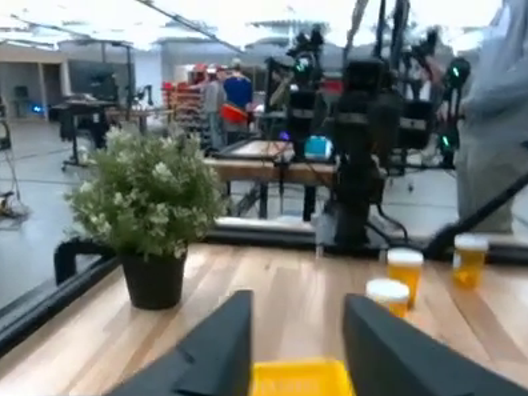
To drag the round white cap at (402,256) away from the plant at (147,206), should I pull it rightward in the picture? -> Yes.
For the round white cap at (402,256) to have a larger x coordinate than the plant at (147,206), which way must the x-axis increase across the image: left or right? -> Right.
